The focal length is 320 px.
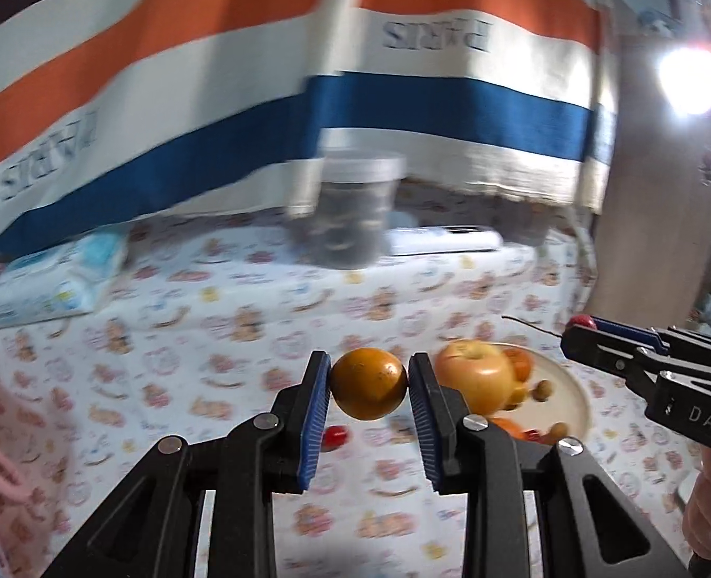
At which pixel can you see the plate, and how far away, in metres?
(572, 394), 0.311 metres

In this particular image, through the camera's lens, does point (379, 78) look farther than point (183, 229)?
No

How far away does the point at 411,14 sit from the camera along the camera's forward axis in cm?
25.2

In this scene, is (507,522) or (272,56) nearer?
(507,522)

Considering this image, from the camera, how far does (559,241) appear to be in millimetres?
405

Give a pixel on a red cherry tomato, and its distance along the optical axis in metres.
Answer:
[334,435], 0.284 metres

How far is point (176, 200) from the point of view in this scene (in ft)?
0.843

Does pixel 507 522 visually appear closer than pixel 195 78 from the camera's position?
Yes

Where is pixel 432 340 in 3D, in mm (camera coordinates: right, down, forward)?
(90, 61, 369)

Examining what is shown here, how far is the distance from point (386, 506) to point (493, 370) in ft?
0.519

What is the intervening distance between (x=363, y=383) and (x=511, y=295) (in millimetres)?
354

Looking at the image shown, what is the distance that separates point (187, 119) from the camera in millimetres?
214

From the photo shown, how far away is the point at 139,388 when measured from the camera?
263 mm

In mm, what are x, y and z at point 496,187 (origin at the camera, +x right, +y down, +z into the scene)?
(144, -103, 295)

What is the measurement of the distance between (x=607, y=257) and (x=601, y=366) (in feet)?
1.242

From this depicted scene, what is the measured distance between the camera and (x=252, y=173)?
282 mm

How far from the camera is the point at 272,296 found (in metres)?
0.279

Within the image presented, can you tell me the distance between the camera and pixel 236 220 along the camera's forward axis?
359 mm

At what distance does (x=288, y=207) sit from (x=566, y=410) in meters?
0.368
